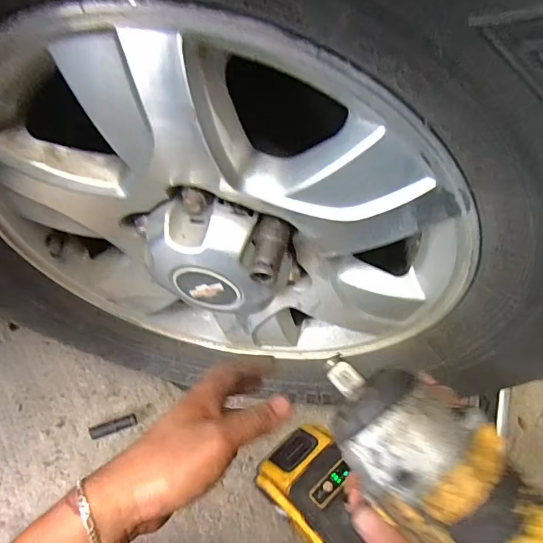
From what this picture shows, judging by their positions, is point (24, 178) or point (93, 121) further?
point (24, 178)

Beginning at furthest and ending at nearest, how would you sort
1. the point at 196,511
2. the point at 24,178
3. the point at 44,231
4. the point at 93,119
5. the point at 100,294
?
the point at 196,511 → the point at 100,294 → the point at 44,231 → the point at 24,178 → the point at 93,119

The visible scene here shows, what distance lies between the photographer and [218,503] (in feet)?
2.216

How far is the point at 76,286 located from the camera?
1.709 ft

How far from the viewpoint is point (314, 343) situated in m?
0.558

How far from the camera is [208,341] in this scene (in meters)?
0.601

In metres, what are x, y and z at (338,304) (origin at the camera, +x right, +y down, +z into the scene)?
(0.066, 0.037, 0.447)

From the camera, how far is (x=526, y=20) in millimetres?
182

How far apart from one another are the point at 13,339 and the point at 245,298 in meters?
0.631

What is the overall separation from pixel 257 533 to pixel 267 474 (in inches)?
15.84

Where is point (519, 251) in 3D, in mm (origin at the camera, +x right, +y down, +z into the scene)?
(165, -10, 307)

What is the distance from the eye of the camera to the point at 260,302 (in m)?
0.413

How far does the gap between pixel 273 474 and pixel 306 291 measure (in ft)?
0.608

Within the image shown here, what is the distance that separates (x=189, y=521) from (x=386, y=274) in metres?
0.521

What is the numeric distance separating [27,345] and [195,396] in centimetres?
66.7

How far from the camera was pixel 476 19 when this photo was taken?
186 mm

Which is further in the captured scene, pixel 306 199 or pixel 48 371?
pixel 48 371

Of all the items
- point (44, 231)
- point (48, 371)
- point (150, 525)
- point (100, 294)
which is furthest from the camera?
point (48, 371)

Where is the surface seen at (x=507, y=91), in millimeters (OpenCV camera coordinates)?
(98, -71, 206)

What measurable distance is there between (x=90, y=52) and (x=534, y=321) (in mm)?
353

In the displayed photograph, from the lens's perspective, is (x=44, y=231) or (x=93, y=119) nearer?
(x=93, y=119)

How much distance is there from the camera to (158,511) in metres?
0.235

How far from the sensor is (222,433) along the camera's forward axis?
0.248m
